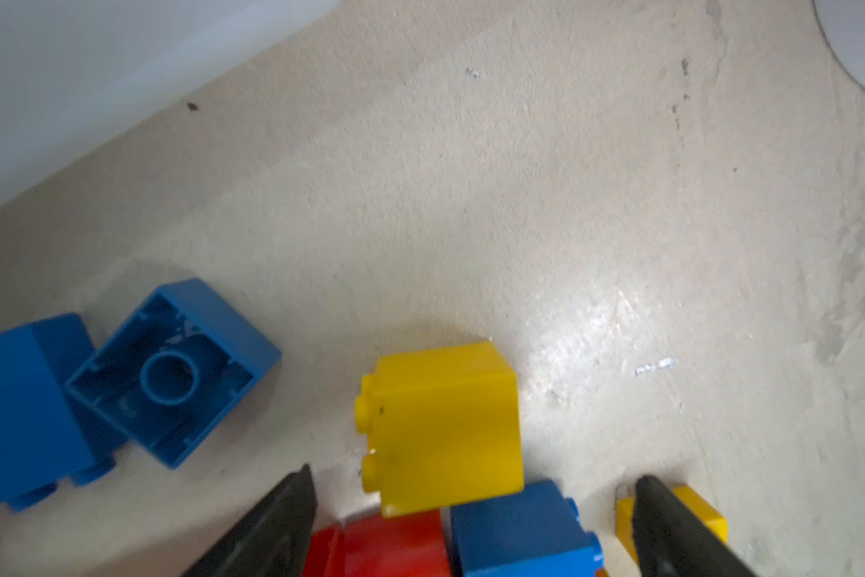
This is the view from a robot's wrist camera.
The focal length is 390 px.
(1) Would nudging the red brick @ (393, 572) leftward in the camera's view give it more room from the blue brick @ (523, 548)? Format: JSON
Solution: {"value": "yes"}
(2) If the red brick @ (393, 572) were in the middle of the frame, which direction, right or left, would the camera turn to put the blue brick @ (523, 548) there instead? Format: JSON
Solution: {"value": "right"}
